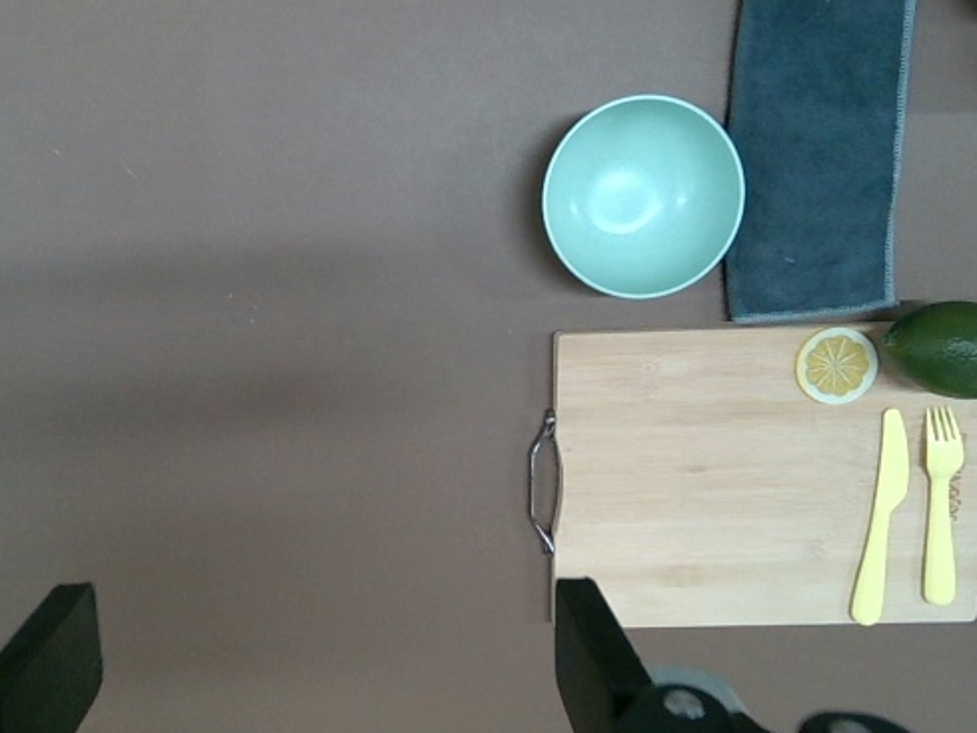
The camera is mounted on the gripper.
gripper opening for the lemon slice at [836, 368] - 2.4 inches
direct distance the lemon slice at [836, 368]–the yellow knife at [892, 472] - 3.8 inches
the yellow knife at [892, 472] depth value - 22.7 inches
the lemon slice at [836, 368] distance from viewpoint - 22.2 inches
